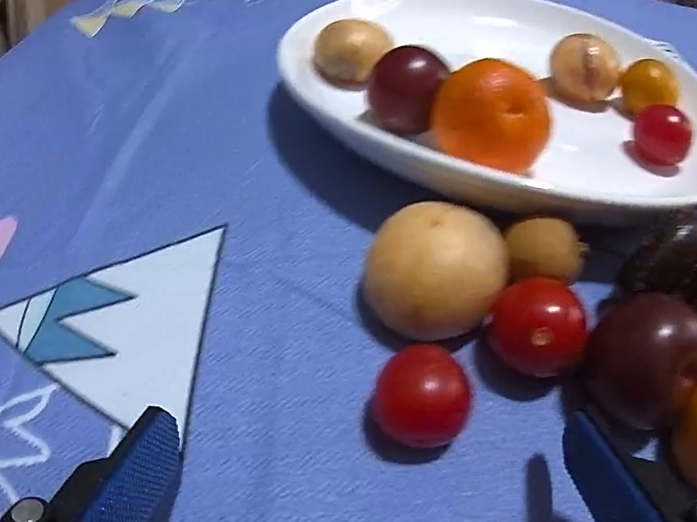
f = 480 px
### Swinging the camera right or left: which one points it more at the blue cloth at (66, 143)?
left

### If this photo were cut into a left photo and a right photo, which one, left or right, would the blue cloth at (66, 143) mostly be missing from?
right

